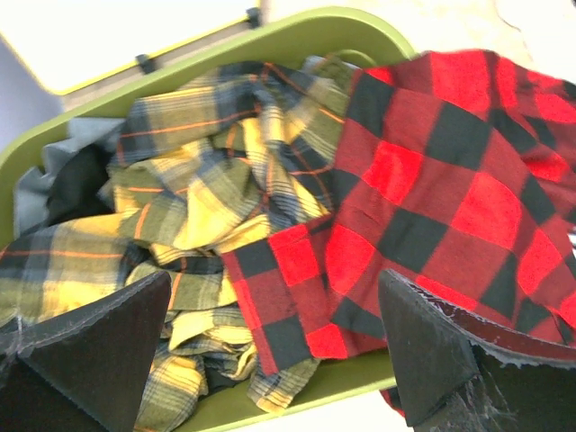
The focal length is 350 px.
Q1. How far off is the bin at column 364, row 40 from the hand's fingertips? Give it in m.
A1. 0.212 meters

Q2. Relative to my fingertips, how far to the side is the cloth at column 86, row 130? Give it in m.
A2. left: 0.162 meters

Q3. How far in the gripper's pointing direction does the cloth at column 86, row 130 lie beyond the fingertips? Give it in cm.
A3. 16.8 centimeters

